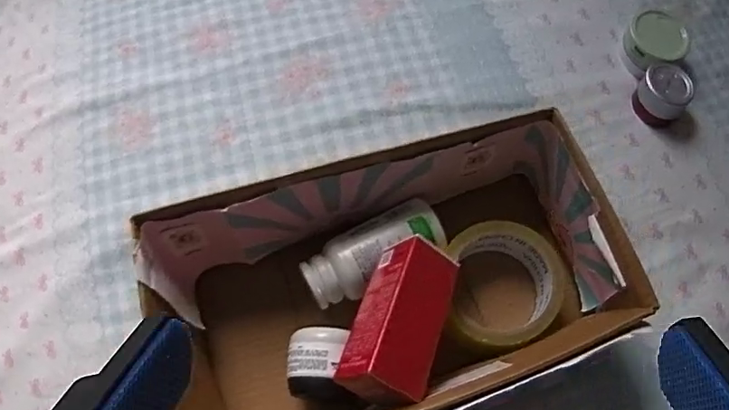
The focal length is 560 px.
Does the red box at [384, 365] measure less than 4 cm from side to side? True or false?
False.

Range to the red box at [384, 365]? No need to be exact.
Approximately 31 cm.

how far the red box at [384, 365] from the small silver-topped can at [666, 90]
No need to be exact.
Approximately 37 cm.

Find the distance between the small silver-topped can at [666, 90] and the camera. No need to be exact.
Approximately 50 cm.

